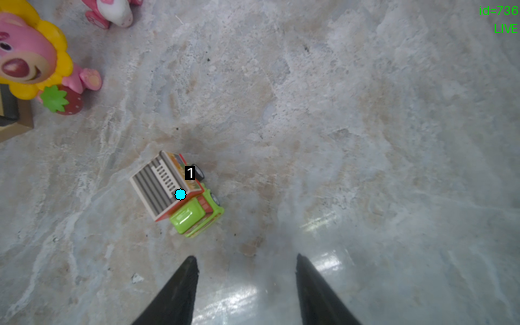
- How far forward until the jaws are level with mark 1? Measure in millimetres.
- 26 mm.
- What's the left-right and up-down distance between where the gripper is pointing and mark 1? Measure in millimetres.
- Left by 37 mm, up by 24 mm.
